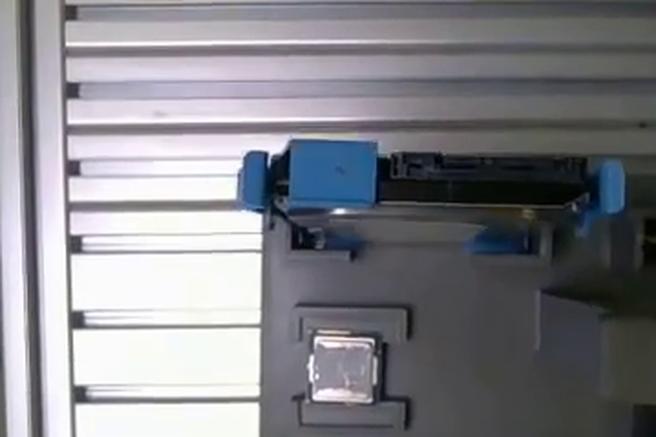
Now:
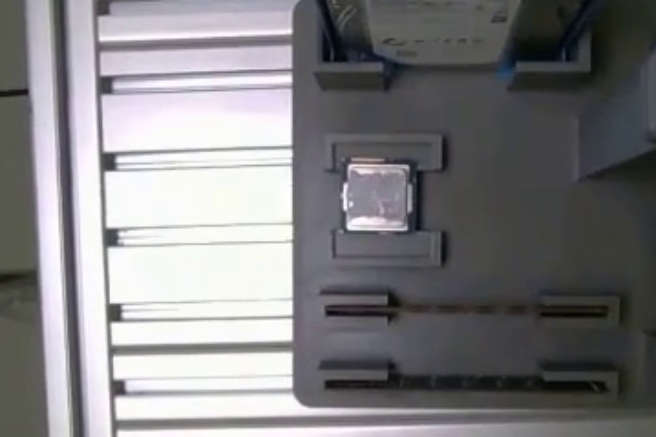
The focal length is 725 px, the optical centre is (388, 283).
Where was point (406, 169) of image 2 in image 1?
[371, 342]
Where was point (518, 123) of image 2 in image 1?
[481, 295]
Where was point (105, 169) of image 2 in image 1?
[73, 327]
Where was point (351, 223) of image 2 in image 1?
[317, 394]
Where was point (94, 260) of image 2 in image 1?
[61, 414]
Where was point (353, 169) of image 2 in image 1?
[319, 342]
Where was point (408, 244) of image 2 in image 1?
[373, 413]
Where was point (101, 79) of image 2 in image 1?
[71, 240]
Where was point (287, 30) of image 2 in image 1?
hidden
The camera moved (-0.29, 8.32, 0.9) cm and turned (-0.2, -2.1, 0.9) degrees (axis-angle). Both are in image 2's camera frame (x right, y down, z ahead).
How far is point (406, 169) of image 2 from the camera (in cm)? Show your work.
In image 1: (371, 342)
Lens distortion: small
Without the rotation = (371, 342) rotated by (0.2, 2.1, -0.9) degrees = (398, 339)
Disparity in y = 339 - 169 = 170 px
Pixels from centre = 339 - 283 = 56 px
Depth = (focal length × move down - pixels from centre × move ahead) / disparity = (725 × 8.32 - 56 × 0.9) / 170 = (6032 - 50.4) / 170 = 5981.6 / 170 = 35.2 cm
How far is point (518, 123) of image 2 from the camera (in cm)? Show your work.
In image 1: (481, 295)
Lens distortion: small
Without the rotation = (481, 295) rotated by (0.2, 2.1, -0.9) degrees = (508, 291)
Disparity in y = 291 - 123 = 168 px
Pixels from centre = 291 - 283 = 8 px
Depth = (focal length × move down - pixels from centre × move ahead) / disparity = (725 × 8.32 - 8 × 0.9) / 168 = (6032 - 7.2) / 168 = 6024.8 / 168 = 35.9 cm
